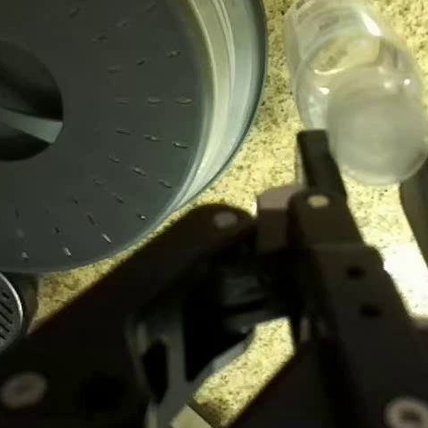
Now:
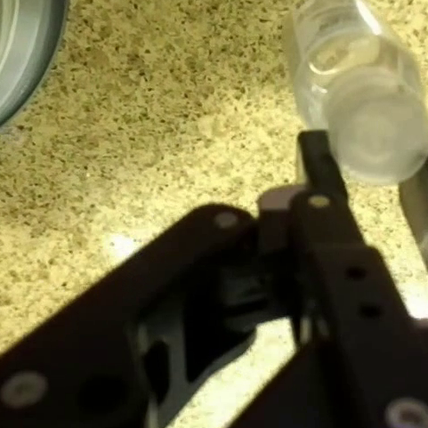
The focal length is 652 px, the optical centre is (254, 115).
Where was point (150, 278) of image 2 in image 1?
on the gripper
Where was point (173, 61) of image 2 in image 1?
hidden
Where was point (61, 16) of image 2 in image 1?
[263, 54]
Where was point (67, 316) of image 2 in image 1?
on the gripper
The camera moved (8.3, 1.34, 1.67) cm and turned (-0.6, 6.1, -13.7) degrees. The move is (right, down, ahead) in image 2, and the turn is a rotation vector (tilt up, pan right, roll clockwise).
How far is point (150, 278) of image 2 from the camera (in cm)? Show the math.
Match in image 1: it moves with the camera, so can't triangulate
Estimated depth ~ 10.4 cm
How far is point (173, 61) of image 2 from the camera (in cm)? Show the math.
Match in image 1: hidden, so can't triangulate
Estimated depth ~ 38.6 cm
